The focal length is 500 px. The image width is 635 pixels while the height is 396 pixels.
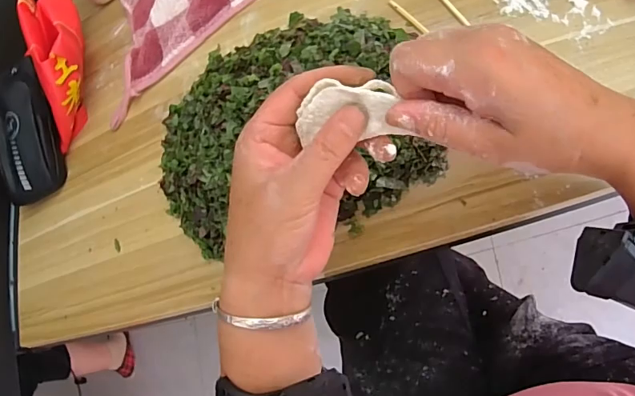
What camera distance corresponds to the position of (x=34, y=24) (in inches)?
18.09

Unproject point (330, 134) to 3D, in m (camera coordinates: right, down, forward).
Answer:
(0.006, -0.033, 0.252)

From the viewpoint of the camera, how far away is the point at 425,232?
346 mm

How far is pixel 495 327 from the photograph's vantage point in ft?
1.572

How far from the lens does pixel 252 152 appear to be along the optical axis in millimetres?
274

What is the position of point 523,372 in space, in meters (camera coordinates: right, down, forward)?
(0.201, 0.174, 0.437)

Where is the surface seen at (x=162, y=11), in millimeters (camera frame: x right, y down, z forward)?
(-173, -204, 497)

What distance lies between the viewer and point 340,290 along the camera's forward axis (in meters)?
0.524

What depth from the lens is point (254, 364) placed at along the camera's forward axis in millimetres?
286

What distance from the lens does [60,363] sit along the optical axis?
3.428ft

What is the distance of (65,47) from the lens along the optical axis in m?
0.453

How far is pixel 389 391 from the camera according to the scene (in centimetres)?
45.0
